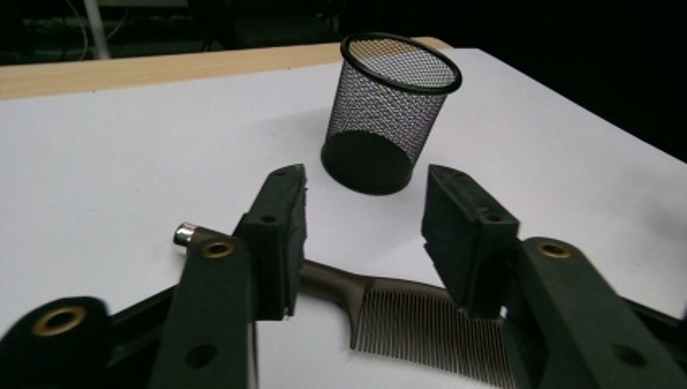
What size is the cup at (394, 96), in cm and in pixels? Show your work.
Real size ≈ 12.7 cm
Endpoints: (376, 194), (405, 37)
Apparent size = √((405 - 376)² + (194 - 37)²) = 160 px
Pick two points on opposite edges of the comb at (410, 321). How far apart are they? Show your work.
Real size ≈ 4.6 cm
Endpoints: (401, 358), (420, 285)
Apparent size = √((420 - 401)² + (358 - 285)²) = 75 px
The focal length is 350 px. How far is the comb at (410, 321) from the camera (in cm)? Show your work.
Depth = focal length · real size / apparent size = 350 · 4.6 / 75 = 21.5 cm
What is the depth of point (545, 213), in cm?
32.1
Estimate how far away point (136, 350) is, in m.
0.060
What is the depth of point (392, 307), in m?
0.207
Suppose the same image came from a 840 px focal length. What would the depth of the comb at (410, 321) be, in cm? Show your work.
Depth = focal length · real size / apparent size = 840 · 4.6 / 75 = 51.5 cm
